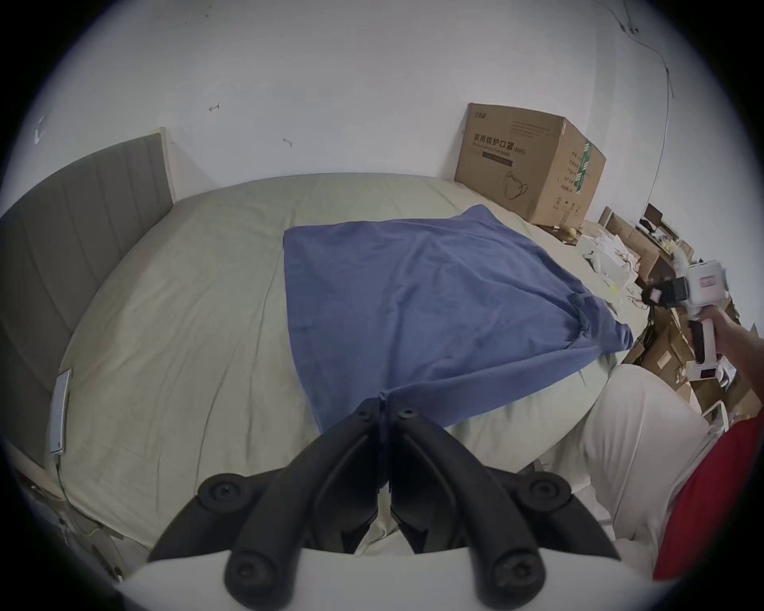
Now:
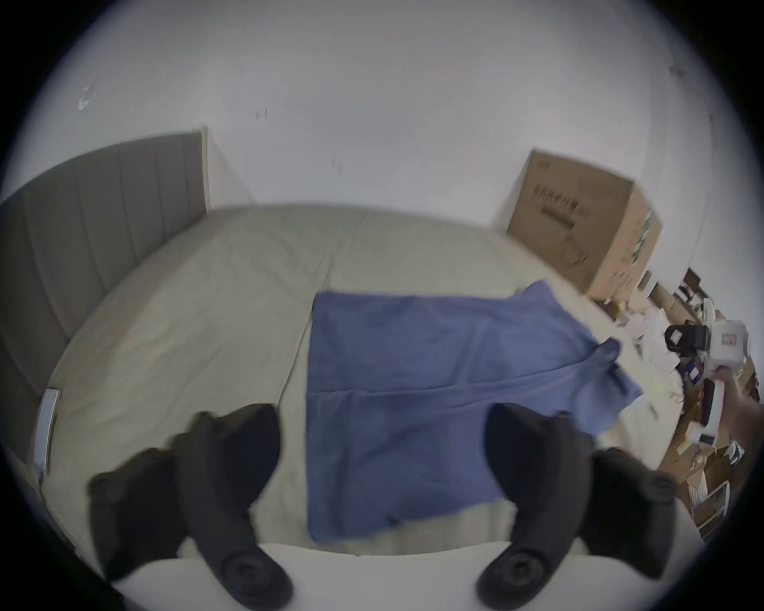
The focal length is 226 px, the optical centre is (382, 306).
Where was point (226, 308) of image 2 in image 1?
[213, 255]
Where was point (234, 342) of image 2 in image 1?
[224, 272]
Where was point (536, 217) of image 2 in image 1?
[478, 162]
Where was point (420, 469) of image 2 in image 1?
[379, 321]
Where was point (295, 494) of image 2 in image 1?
[283, 352]
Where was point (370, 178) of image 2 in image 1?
[319, 147]
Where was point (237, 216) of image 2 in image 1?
[204, 200]
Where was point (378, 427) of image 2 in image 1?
[342, 298]
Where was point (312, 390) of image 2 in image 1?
[290, 285]
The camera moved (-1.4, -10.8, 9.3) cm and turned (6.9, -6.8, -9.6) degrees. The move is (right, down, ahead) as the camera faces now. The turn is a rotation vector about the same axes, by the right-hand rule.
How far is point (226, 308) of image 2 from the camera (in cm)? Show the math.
Match in image 1: (213, 255)
Lens distortion: too large to triangulate
Depth ~ 31.6 cm
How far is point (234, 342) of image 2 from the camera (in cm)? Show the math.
Match in image 1: (224, 272)
Lens distortion: too large to triangulate
Depth ~ 27.0 cm
